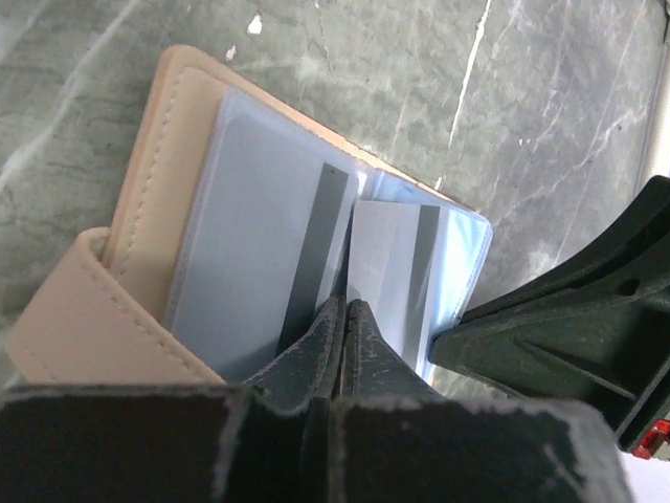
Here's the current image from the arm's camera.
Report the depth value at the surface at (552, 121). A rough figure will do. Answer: 27 cm
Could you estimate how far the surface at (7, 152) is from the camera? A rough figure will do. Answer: 9 cm
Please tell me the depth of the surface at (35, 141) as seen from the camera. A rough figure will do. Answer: 9 cm
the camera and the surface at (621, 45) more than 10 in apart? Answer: yes
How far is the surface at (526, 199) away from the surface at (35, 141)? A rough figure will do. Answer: 24 cm
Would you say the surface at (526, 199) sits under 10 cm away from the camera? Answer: no
